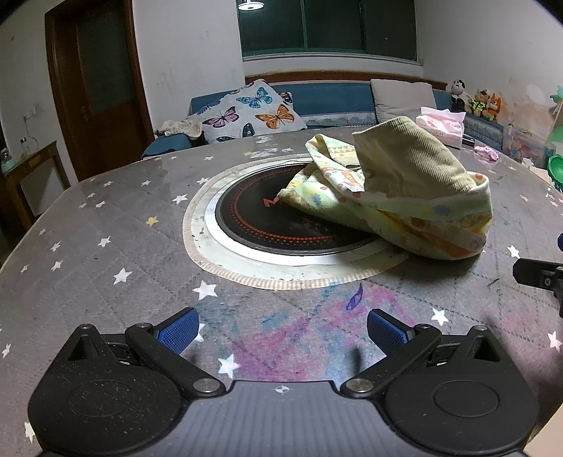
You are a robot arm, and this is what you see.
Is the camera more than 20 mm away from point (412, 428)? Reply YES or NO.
YES.
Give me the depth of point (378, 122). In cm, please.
About 185.3 cm.
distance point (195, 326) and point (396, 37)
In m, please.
My estimate is 3.402 m.
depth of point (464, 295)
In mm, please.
About 187 mm from the camera.
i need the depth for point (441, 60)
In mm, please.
Around 1865 mm.
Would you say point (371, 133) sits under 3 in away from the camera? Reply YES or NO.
NO.
